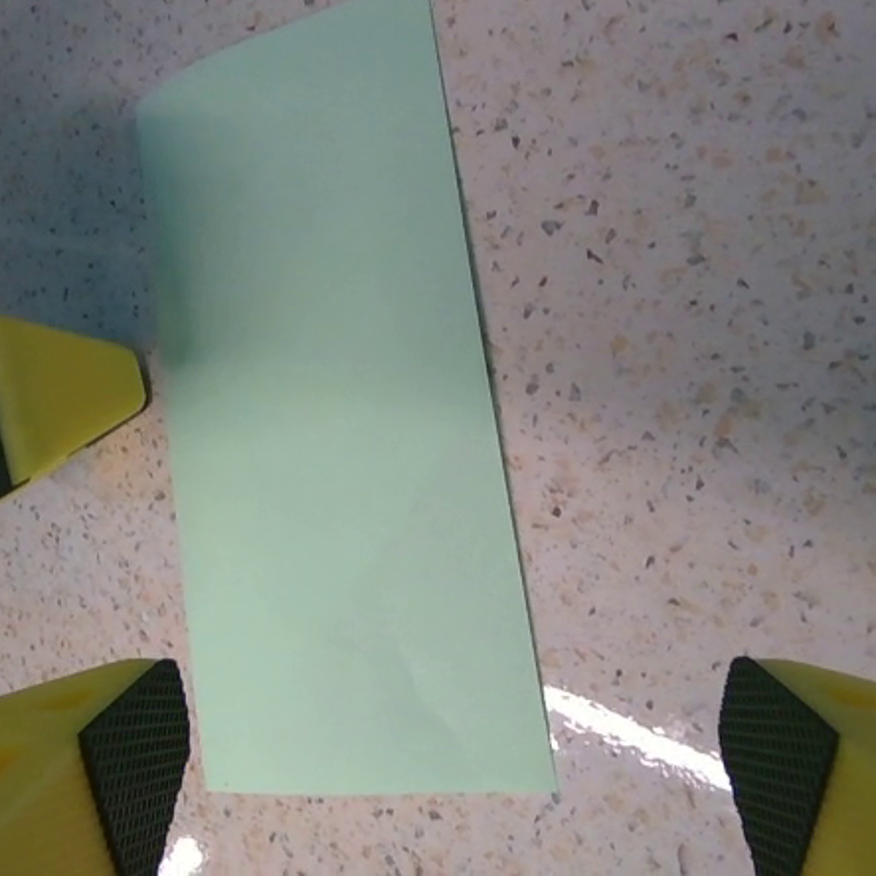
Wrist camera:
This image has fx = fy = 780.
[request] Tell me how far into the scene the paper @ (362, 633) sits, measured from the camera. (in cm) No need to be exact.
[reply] About 19 centimetres.
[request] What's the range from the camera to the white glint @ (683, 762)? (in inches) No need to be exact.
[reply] About 6 inches.
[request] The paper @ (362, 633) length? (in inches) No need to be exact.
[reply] About 8 inches.
